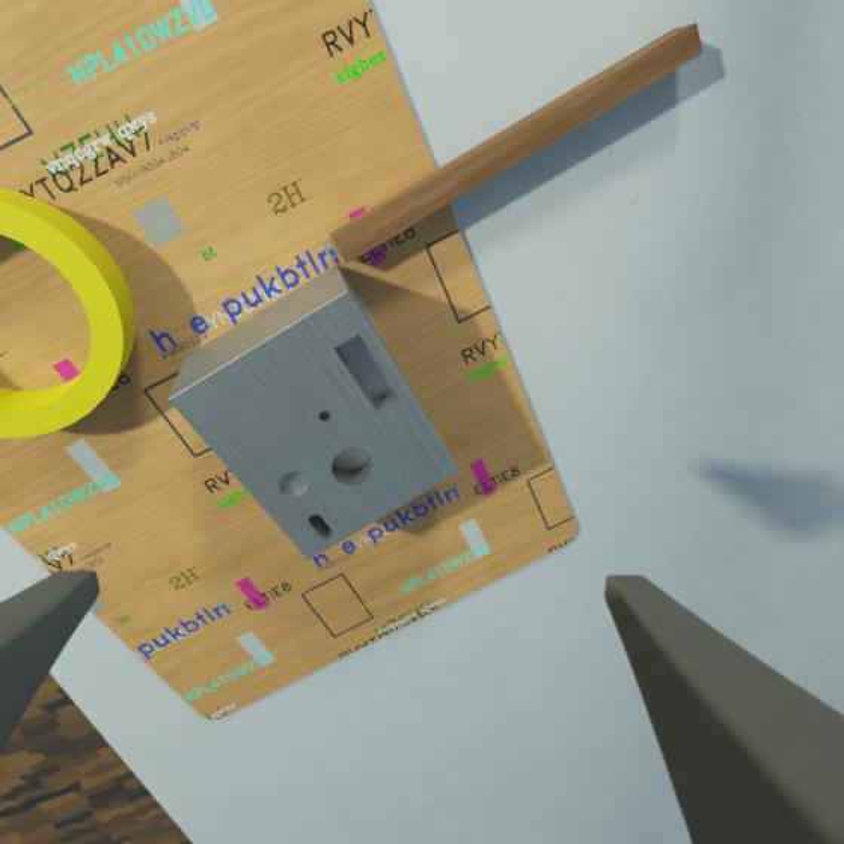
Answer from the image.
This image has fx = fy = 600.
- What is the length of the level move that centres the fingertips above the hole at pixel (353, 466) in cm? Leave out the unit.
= 6.6
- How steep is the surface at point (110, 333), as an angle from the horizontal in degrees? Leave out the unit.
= 0
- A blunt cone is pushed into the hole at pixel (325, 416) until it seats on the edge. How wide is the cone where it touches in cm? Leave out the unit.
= 0.5
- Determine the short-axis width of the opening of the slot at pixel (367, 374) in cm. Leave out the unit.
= 1.2
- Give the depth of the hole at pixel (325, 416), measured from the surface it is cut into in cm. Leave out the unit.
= 0.6
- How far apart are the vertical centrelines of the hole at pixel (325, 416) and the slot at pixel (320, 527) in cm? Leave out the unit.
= 5.7
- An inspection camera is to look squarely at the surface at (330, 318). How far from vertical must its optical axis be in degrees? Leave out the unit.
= 0
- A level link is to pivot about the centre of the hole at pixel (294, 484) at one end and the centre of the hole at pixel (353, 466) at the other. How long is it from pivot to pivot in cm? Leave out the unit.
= 2.7
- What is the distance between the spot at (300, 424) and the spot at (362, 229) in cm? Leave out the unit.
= 8.9
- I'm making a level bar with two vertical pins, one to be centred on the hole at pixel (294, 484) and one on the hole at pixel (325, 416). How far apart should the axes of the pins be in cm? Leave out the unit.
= 3.6
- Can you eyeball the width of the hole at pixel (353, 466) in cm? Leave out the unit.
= 1.9
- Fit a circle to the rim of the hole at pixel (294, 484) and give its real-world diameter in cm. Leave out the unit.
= 1.3
